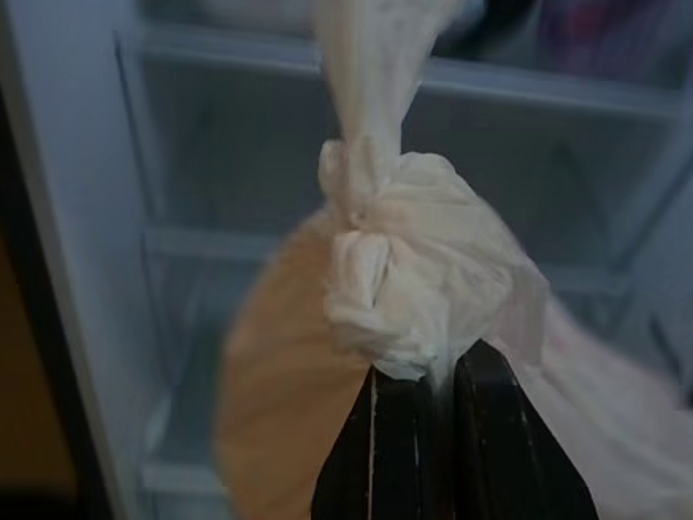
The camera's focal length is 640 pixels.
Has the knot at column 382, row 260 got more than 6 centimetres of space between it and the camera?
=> yep
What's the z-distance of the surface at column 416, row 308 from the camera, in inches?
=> 3.4 inches, roughly.
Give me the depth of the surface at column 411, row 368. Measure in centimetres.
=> That's 8.5 centimetres.
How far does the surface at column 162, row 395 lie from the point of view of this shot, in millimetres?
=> About 695 millimetres.
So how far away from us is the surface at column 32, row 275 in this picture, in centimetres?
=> 46.9 centimetres or so.
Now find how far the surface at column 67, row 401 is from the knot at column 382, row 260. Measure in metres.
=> Around 0.509 metres, point to point.
